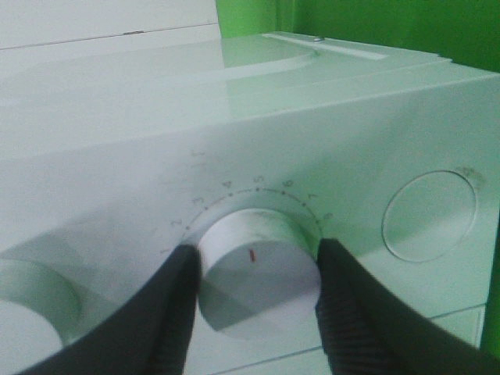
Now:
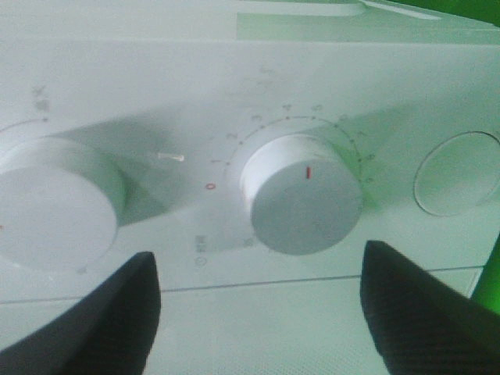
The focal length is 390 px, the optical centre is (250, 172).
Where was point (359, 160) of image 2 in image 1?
[317, 222]
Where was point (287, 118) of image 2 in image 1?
[230, 194]
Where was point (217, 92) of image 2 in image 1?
[150, 183]
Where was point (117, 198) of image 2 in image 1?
[62, 313]
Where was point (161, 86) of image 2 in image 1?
[89, 188]
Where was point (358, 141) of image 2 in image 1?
[312, 203]
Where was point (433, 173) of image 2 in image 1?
[400, 220]
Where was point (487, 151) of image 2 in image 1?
[452, 188]
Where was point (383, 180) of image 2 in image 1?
[348, 236]
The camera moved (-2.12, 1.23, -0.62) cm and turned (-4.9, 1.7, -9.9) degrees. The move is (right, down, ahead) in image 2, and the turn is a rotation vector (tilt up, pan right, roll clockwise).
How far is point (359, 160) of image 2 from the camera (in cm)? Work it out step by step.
Match in image 1: (317, 222)
Lens distortion: small
With the camera's turn undone = (317, 222) rotated by (4.9, -1.7, 9.9) degrees = (298, 198)
Parallax in x = 298 - 359 = -61 px
Pixels from centre = 298 - 250 = 48 px
Depth = (focal length * move right - pixels from centre * move ahead) / parallax = (390 * (-2.12) - 48 * (-0.62)) / (-61) = (-826.8 - (-29.76)) / (-61) = -797.04 / (-61) = 13.1 cm
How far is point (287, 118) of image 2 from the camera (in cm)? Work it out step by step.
Match in image 1: (230, 194)
Lens distortion: small
With the camera's turn undone = (230, 194) rotated by (4.9, -1.7, 9.9) degrees = (218, 156)
Parallax in x = 218 - 287 = -69 px
Pixels from centre = 218 - 250 = -32 px
Depth = (focal length * move right - pixels from centre * move ahead) / parallax = (390 * (-2.12) - (-32) * (-0.62)) / (-69) = (-826.8 - 19.84) / (-69) = -846.64 / (-69) = 12.3 cm
